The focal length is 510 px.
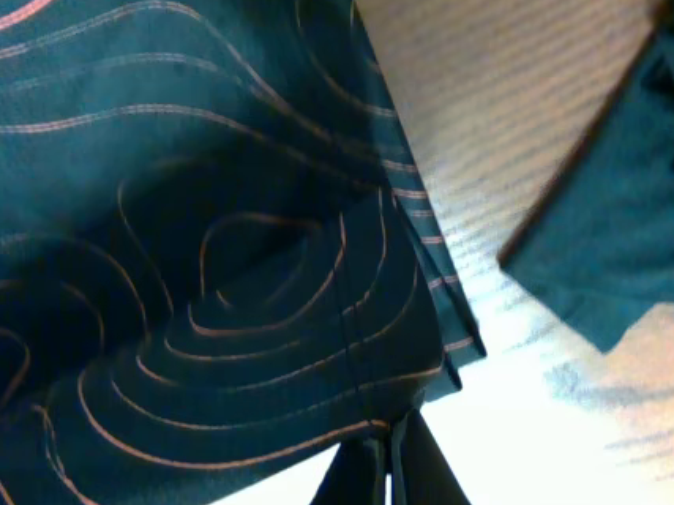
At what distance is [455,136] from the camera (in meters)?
0.15

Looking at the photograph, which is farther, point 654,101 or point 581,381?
point 581,381

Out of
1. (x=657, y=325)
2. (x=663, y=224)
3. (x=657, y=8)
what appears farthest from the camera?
(x=657, y=325)

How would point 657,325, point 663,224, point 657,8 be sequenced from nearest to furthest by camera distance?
point 657,8
point 663,224
point 657,325

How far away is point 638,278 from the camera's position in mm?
165

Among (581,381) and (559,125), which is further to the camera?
(581,381)

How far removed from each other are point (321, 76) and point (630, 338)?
146 mm

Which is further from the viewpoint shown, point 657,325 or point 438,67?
point 657,325

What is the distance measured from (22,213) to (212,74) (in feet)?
0.24

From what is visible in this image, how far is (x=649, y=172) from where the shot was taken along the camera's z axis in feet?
0.49

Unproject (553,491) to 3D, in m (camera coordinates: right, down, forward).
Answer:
(0.097, 0.107, 0.218)

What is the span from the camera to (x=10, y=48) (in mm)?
141

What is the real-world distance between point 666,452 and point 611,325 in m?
0.08

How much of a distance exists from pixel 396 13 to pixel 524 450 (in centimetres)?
17.5

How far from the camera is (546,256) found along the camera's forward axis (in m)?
0.16

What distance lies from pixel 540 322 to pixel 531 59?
91 mm

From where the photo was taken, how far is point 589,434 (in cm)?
20.3

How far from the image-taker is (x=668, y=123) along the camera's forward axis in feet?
0.45

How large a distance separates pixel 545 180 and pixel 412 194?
0.139 feet

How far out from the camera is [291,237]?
164mm

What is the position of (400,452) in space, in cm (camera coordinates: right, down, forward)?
(0.9, 2.9, 7.2)

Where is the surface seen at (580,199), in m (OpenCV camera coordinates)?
(0.076, -0.017, 0.154)

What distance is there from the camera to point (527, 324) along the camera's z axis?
18.0 cm
